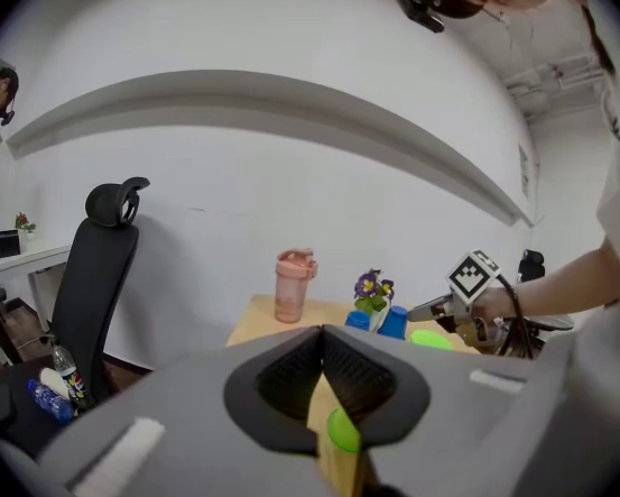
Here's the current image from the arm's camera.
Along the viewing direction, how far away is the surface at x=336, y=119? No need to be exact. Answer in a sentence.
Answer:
I'd say 63 centimetres.
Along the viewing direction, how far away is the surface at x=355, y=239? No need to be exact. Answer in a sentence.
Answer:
I'd say 74 centimetres.
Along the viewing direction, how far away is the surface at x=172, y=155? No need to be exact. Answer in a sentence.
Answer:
I'd say 52 centimetres.
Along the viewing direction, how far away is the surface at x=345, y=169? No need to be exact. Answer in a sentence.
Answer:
I'd say 68 centimetres.
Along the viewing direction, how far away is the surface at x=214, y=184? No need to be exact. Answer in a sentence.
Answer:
I'd say 58 centimetres.
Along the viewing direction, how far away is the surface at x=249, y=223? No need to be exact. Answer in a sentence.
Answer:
I'd say 64 centimetres.
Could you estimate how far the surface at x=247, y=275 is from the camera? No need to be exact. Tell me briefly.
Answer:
Roughly 67 centimetres from the viewpoint.
